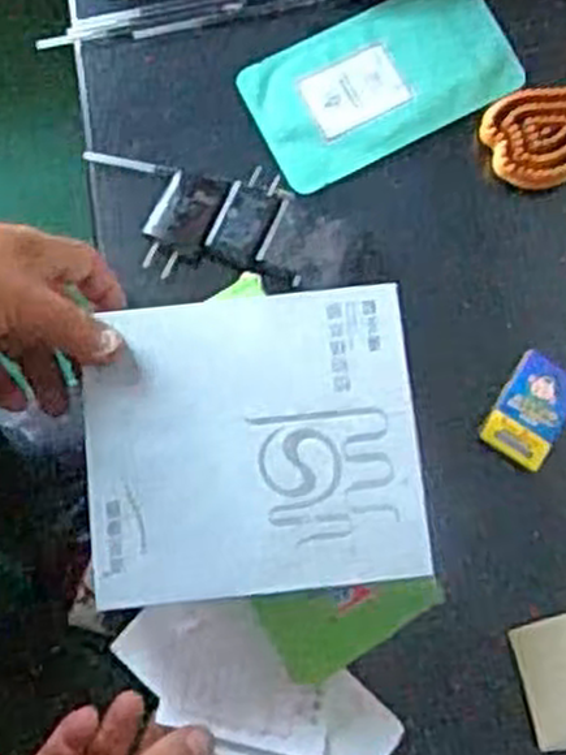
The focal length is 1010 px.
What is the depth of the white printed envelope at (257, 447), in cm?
50.4
